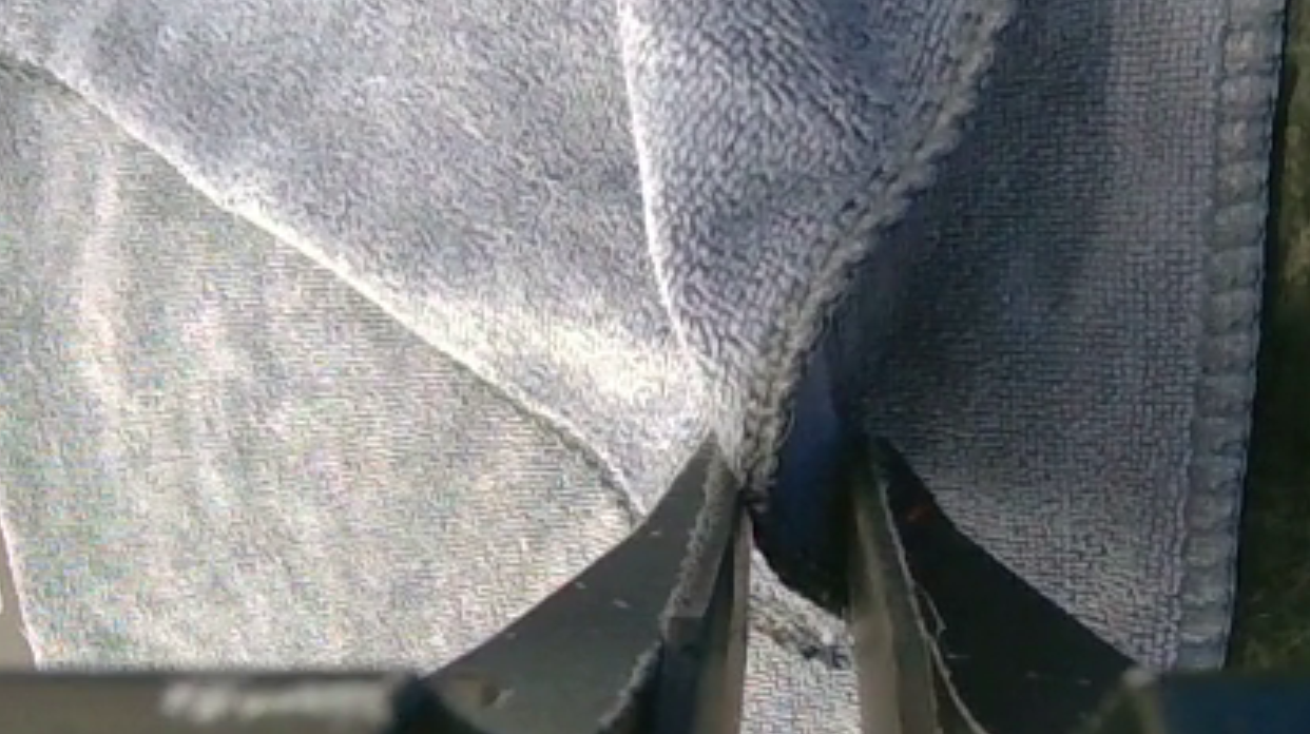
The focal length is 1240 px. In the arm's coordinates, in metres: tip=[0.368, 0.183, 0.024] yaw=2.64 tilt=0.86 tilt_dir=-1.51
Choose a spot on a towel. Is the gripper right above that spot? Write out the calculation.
Towel: at (533, 7)
Spot straight below the gripper: (836, 445)
Offset right in the image: about -0.046 m
Offset up in the image: about 0.056 m
Image right, in the arm's axes = (cos(yaw), sin(yaw)) = (cos(2.64), sin(2.64)) = (-0.877, 0.481)
Image up, in the arm's axes = (-sin(yaw), cos(yaw)) = (-0.481, -0.877)
Move = offset right * image right + offset up * image up = -0.046 * (-0.877, 0.481) + 0.056 * (-0.481, -0.877) = (0.013, -0.071) m
Goal = tip + move = (0.368, 0.183) + (0.013, -0.071) = (0.381, 0.112) m
Distance to move = sqrt(0.013^2 + (-0.071)^2) = 0.072 m
Lined up (within 0.02 m)? 0.072 >= 0.02, so no
